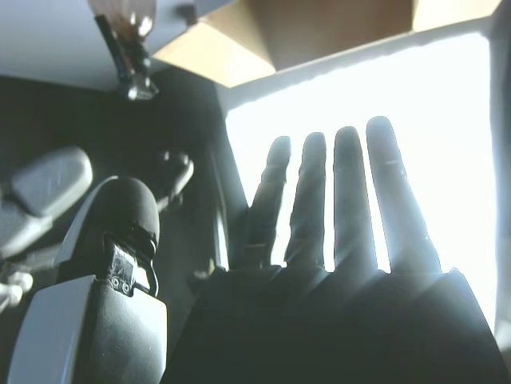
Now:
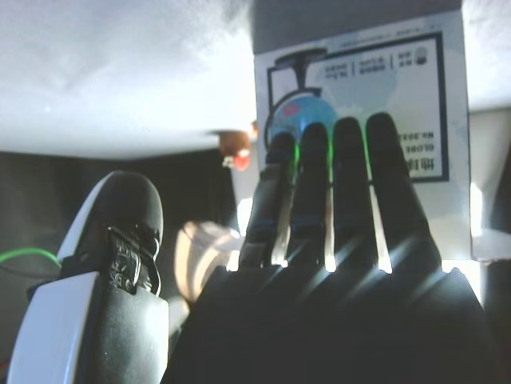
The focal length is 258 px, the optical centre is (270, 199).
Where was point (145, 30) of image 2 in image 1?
out of view
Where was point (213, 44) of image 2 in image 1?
out of view
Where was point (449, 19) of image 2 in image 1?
out of view
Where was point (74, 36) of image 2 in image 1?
out of view
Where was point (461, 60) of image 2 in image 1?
out of view
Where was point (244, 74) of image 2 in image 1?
out of view
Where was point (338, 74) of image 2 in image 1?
out of view
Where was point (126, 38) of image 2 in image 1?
out of view
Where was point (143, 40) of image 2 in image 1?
out of view
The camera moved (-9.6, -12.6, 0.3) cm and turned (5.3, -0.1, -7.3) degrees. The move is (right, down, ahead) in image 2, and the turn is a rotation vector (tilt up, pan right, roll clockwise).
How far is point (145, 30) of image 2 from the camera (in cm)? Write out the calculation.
Same point in image 1: out of view, so can't triangulate
Estimated depth ≈ 17.3 cm
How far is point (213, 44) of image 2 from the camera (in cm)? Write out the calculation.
Same point in image 1: out of view, so can't triangulate
Estimated depth ≈ 19.1 cm
